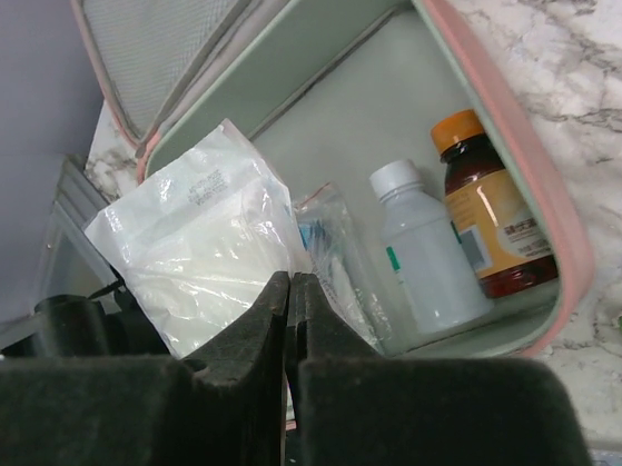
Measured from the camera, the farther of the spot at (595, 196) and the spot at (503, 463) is the spot at (595, 196).
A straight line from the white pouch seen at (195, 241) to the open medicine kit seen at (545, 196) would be 14.1 centimeters long.
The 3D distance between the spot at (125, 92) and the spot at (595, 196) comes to 33.9 centimeters.
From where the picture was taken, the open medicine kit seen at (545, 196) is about 17.6 centimeters away.
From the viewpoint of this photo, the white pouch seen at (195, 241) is 16.7 centimeters away.
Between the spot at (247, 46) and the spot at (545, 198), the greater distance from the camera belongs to the spot at (247, 46).
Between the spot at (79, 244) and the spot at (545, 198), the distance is 56.1 centimeters.
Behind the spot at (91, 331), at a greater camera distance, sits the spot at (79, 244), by 21.1 centimeters.
